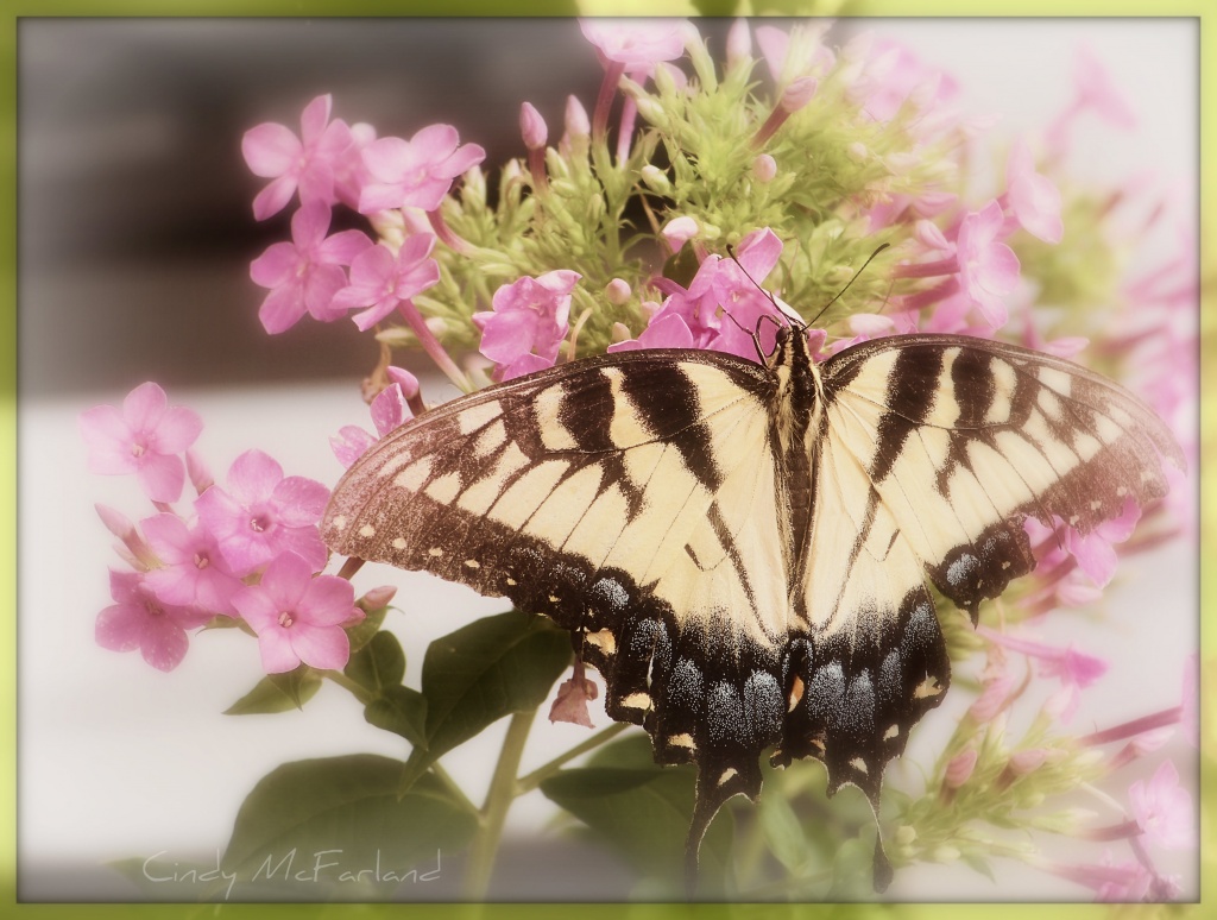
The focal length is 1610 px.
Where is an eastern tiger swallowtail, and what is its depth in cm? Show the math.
Pixel: (755, 524)
Endpoints: (335, 549), (1162, 495)
Apparent span = √((1162 − 335)² + (549 − 495)²) = 829 px
Physical span ≈ 10.0 cm
Distance from the camera = focal length × physical span ÷ apparent span = 1610 × 10.0 ÷ 829 = 19.4 cm
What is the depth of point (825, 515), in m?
0.197
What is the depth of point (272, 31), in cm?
22.6
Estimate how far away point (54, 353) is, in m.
0.229
